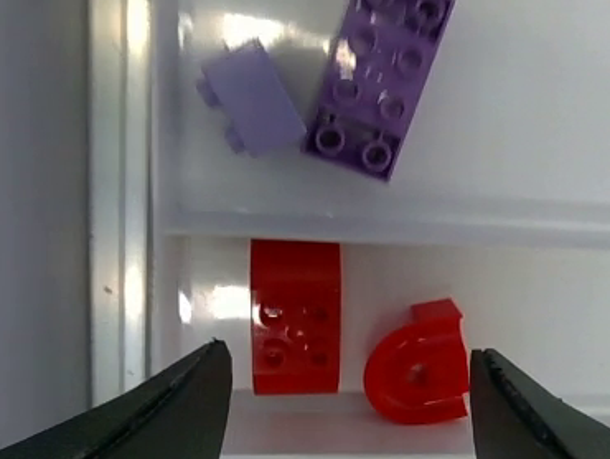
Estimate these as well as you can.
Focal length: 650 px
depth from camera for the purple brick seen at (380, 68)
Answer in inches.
8.2 inches.

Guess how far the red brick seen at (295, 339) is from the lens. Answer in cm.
22.8 centimetres.

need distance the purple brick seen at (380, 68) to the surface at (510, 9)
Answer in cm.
5.7 centimetres.

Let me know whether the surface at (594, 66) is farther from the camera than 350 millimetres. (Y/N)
N.

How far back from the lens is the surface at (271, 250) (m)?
0.230 metres.

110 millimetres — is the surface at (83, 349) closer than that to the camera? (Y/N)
N.

